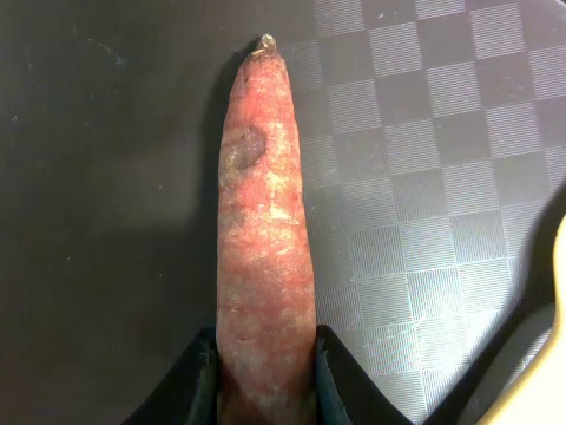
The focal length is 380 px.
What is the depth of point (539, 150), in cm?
9.6
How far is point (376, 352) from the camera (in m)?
0.10
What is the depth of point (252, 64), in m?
0.09
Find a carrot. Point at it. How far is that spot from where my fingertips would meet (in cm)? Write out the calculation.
Where the fingertips would meet: at (256, 348), depth ≈ 9.5 cm
Carrot: at (265, 279), depth ≈ 7.9 cm
Forward = object depth - fingertip depth = 7.9 - 9.5 = -1.6 cm
Right of the fingertips ≈ 0.2 cm
Down from the fingertips ≈ -2.0 cm
Total distance = sqrt(forward^2 + right^2 + down^2) = sqrt((-1.6)^2 + 0.2^2 + (-2.0)^2) = 2.6 cm
